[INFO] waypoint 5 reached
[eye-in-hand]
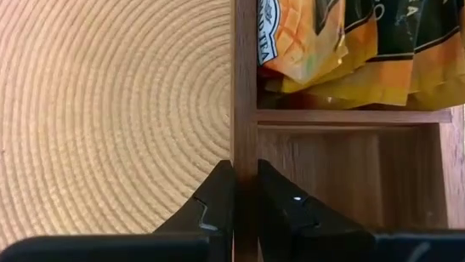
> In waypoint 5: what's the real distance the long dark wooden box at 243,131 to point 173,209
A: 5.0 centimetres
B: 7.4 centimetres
B
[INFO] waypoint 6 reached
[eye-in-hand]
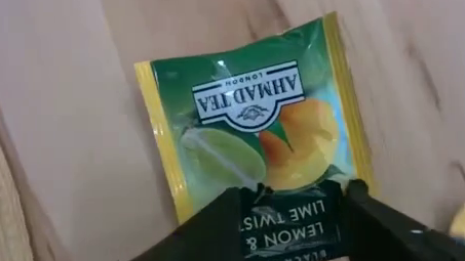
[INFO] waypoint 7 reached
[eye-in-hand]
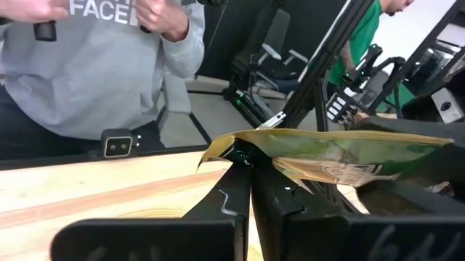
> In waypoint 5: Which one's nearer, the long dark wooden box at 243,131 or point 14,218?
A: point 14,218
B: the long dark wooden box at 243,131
B
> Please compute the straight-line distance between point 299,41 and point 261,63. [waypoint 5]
1.5 centimetres.
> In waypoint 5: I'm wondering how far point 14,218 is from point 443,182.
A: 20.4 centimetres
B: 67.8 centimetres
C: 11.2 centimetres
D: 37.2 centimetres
A
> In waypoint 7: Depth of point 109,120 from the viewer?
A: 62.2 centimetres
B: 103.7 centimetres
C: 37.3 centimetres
A
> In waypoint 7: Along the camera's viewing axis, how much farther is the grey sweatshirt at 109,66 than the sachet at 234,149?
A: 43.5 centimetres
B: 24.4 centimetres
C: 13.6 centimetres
A
